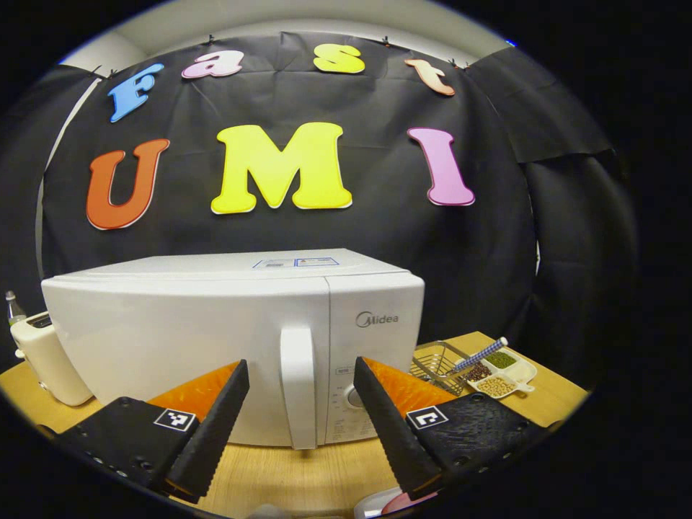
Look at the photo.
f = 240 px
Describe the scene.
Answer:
A white microwave sits on a wooden table in front of a black cloth backdrop with colorful letters spelling "Fast UMI". A white toaster-like appliance is on the left, and a wire basket and a divided tray of beans or grains are on the right. Two dark gripper fingers with orange parts reach in from the bottom.
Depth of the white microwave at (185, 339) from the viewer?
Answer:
13 cm
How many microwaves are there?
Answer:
Just one.
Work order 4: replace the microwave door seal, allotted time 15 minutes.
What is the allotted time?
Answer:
The allotted time is 15 minutes.
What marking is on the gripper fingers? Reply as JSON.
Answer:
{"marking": "black and white square fiducial tags"}
